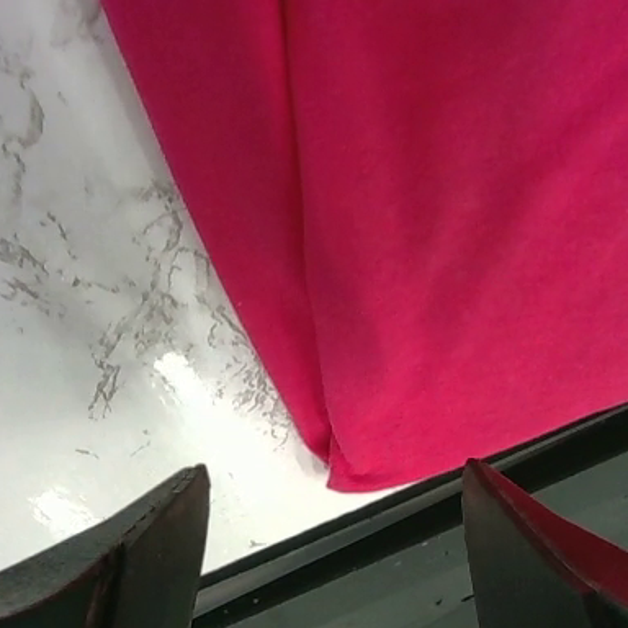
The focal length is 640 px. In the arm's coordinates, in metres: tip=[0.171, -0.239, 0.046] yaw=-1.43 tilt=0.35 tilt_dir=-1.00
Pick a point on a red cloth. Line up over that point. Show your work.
Red cloth: at (491, 219)
Spot straight below the gripper: (294, 385)
Error right in the image ≈ 0.048 m
Error up in the image ≈ 0.044 m
Image right, in the arm's axes = (cos(yaw), sin(yaw)) = (cos(-1.43), sin(-1.43)) = (0.140, -0.990)
Image up, in the arm's axes = (-sin(yaw), cos(yaw)) = (0.990, 0.140)
Move = error right * image right + error up * image up = 0.048 * (0.140, -0.990) + 0.044 * (0.990, 0.140) = (0.050, -0.041) m
Goal = tip + move = (0.171, -0.239) + (0.050, -0.041) = (0.221, -0.280) m
Length of the move = sqrt(0.050^2 + (-0.041)^2) = 0.065 m
Lined up already (within 0.02 m)? 0.065 >= 0.02, so no
